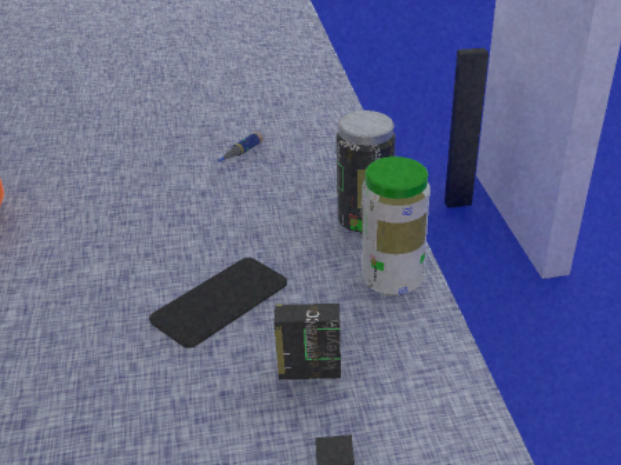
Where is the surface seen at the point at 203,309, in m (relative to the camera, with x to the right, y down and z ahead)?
(-0.120, 0.088, 0.887)

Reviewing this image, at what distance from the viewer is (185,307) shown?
0.892 m

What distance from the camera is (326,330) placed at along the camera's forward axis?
29.95 inches

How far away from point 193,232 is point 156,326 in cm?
18.7

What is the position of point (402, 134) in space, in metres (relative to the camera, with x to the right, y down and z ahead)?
(0.351, -0.375, 2.934)

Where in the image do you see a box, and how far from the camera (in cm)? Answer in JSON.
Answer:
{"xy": [308, 341], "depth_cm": 77.0}

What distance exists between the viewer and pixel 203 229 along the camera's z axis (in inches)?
40.60

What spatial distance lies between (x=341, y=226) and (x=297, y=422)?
1.113ft

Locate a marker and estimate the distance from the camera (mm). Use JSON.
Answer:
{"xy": [243, 145], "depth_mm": 1182}

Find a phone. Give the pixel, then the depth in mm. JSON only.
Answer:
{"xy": [217, 302], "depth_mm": 896}

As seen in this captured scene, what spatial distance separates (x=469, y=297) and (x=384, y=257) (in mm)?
1330

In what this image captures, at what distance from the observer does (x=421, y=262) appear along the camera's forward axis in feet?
2.928

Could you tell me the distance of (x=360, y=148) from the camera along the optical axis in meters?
0.936

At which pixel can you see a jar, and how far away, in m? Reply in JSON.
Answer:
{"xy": [355, 155], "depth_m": 0.941}

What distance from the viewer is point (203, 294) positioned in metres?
0.909

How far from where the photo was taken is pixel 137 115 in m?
1.303

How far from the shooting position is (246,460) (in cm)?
72.1
